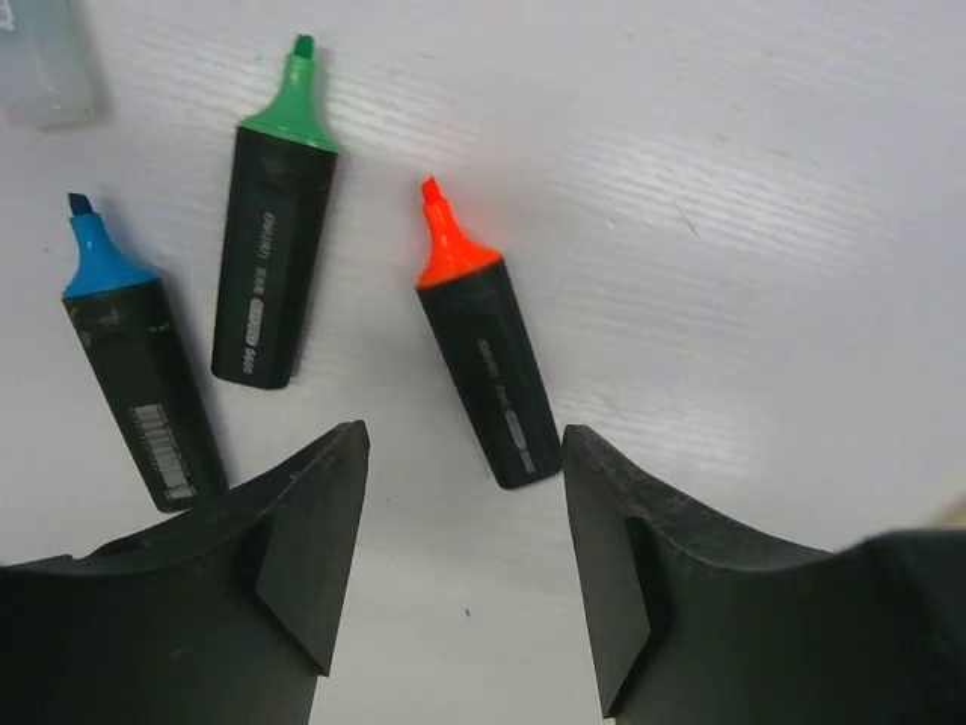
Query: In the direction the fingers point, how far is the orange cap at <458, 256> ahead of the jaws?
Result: Approx. 4.9 cm
